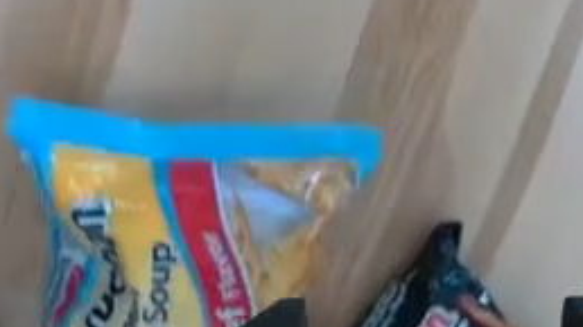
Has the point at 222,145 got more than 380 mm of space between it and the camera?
Nope.
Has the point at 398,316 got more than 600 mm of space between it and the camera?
Nope.
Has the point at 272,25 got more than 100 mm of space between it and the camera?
Yep.
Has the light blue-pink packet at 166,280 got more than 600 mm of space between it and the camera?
Nope.
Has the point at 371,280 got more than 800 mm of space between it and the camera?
Nope.
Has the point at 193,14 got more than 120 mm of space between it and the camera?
Yep.
